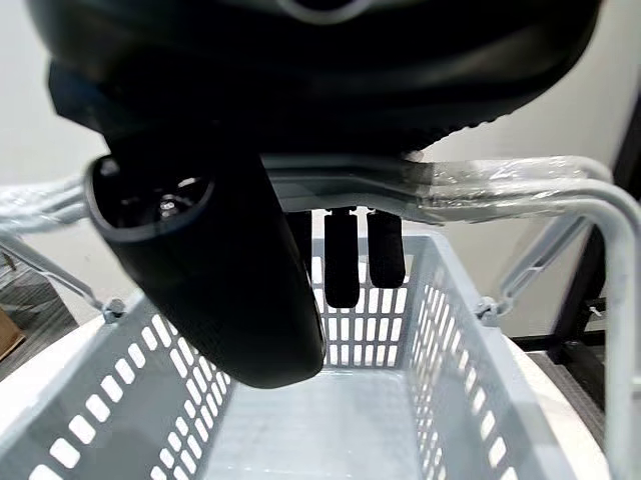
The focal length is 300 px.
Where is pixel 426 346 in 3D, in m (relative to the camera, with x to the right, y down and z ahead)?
(0.116, 0.106, 0.330)

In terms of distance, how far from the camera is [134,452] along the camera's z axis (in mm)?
235

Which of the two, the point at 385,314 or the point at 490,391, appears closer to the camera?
the point at 490,391

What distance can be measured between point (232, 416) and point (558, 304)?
80.2cm

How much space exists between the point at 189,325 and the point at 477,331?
0.192m

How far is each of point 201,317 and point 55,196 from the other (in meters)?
0.085

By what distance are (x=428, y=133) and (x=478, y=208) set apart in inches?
1.24

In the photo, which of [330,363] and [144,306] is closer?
[144,306]

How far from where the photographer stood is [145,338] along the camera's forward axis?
262 mm

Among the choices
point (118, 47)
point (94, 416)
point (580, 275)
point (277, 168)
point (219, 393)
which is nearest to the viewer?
point (118, 47)

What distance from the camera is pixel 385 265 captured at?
0.139 metres

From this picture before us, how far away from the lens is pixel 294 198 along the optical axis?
7.9 cm

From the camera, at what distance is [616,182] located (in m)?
0.571

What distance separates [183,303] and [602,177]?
0.355 feet

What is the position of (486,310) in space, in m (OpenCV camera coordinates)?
(0.112, 0.041, 0.203)

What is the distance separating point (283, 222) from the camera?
6.6cm

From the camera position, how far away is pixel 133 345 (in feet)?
0.814

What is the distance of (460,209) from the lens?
0.082 meters

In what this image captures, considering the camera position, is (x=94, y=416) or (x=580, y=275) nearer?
(x=94, y=416)

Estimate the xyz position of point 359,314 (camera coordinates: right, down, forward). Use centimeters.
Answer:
(5.0, 8.4, 38.8)

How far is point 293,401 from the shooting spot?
1.288 feet

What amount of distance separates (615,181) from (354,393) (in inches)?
25.06

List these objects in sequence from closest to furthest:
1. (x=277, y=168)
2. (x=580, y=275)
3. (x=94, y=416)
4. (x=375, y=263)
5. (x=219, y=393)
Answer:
(x=277, y=168), (x=375, y=263), (x=94, y=416), (x=219, y=393), (x=580, y=275)
